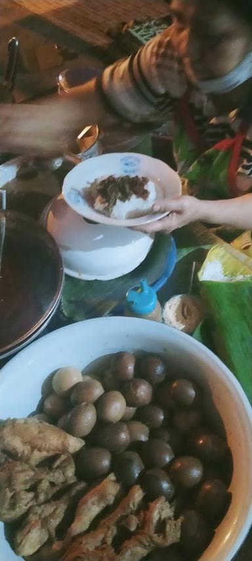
how far is the blue plastic lid at <142, 299> from the white porcelain bowl at <119, 169> in real life
A: 0.351 m
B: 0.240 m
C: 0.165 m
=> B
how far is pixel <193, 123> from pixel <35, 473> in real life
A: 1.243 m
B: 0.697 m
=> B
how far is pixel <126, 401> from pixel <224, 305> in real life
A: 0.388 m
B: 0.234 m
=> B
Quick one: depth of pixel <224, 305>?
A: 1.807 m
B: 1.166 m
C: 0.752 m
D: 2.800 m
=> B
